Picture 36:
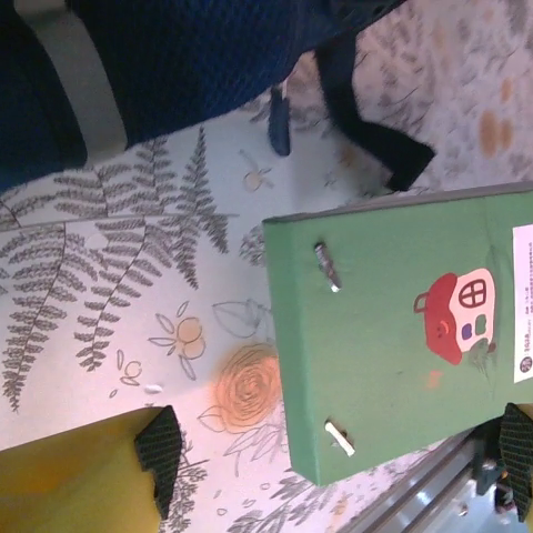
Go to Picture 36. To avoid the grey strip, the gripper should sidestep right.
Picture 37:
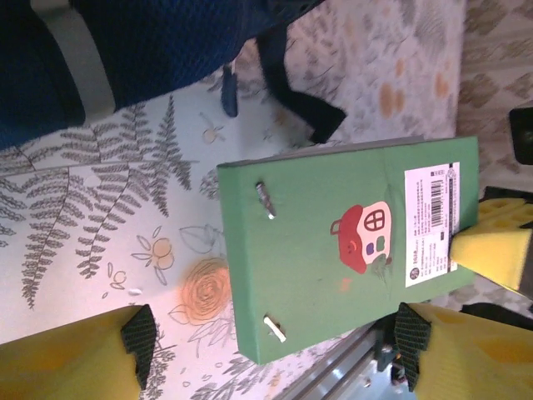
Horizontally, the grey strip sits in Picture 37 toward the left.
